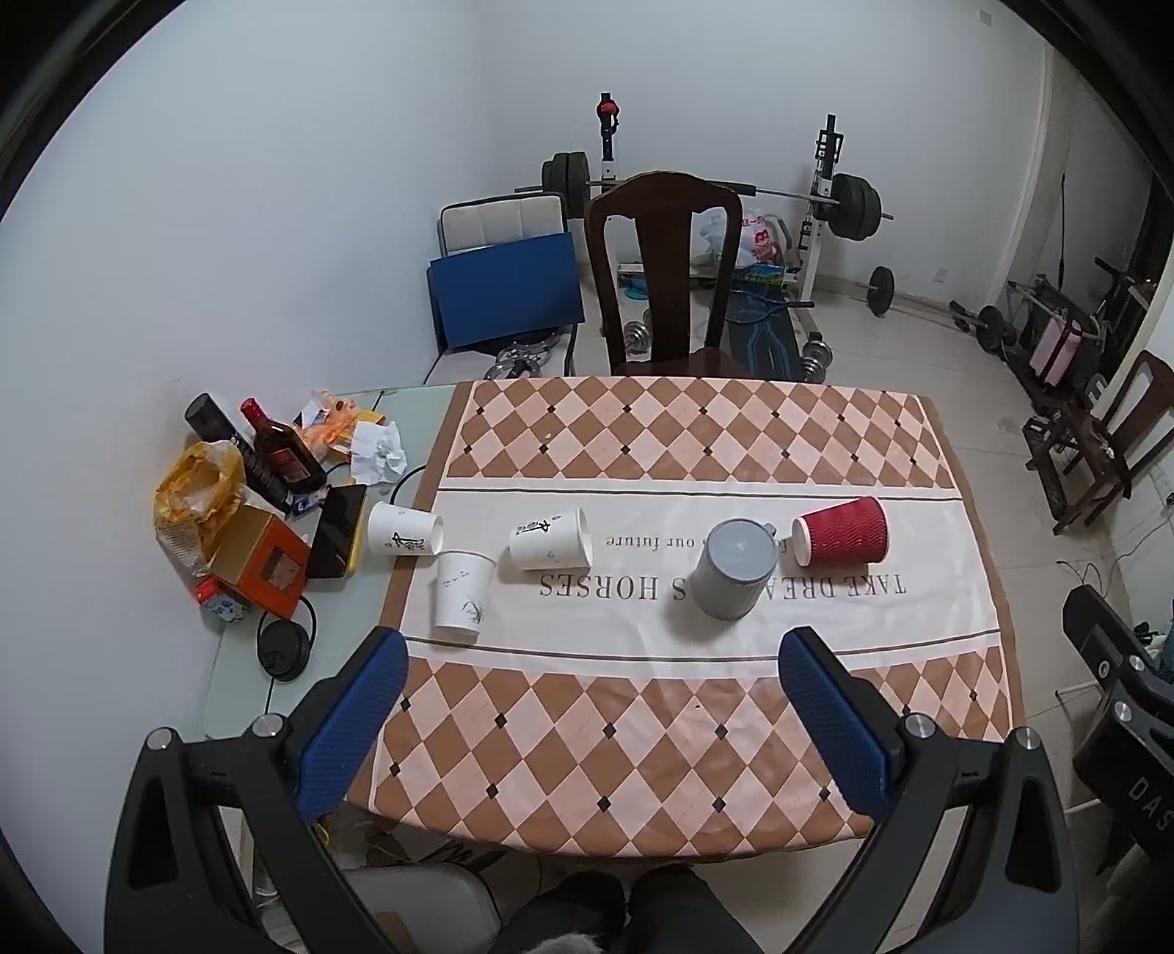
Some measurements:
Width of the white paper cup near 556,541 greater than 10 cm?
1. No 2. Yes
1.

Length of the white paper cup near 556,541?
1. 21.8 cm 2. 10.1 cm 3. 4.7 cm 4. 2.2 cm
2.

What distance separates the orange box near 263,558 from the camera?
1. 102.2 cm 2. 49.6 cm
2.

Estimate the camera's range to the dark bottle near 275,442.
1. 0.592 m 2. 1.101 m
1.

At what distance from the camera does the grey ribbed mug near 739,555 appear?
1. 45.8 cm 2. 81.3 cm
1.

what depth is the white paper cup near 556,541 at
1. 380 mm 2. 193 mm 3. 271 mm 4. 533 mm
4.

